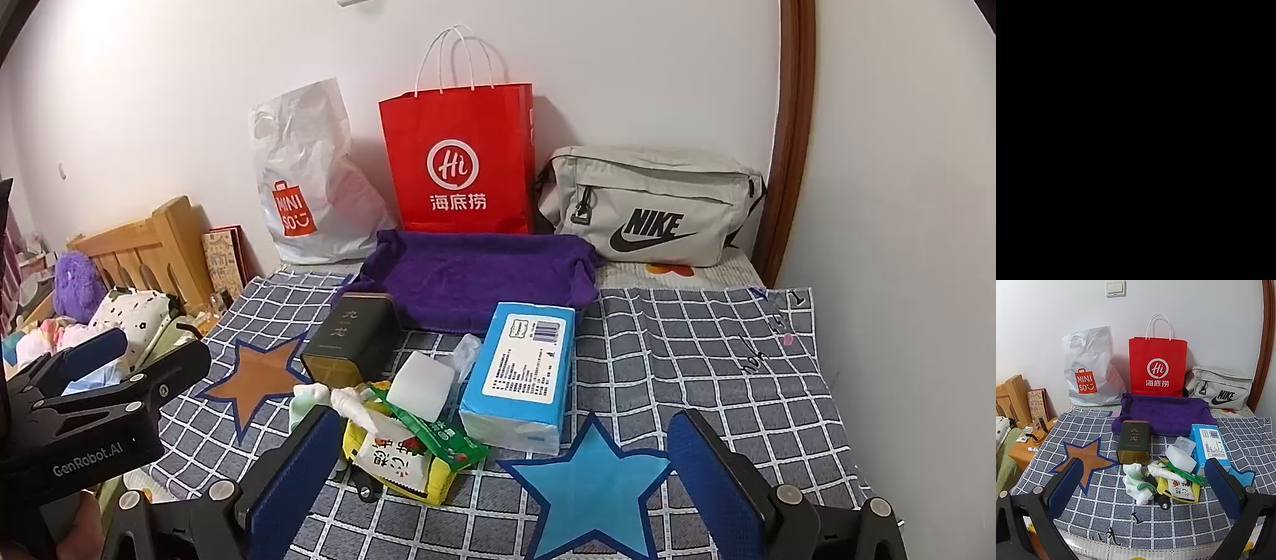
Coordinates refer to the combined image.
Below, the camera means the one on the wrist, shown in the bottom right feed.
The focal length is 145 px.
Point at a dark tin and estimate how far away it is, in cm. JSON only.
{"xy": [1134, 442], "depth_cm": 35.5}
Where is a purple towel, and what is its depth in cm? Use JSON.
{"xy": [1166, 414], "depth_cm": 56.2}
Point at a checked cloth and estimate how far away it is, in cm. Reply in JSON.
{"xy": [1252, 442], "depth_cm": 42.4}
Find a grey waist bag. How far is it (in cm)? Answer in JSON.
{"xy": [1219, 387], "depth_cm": 56.5}
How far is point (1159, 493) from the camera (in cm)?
29.1
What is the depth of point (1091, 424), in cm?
50.0
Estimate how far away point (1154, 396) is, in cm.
61.3
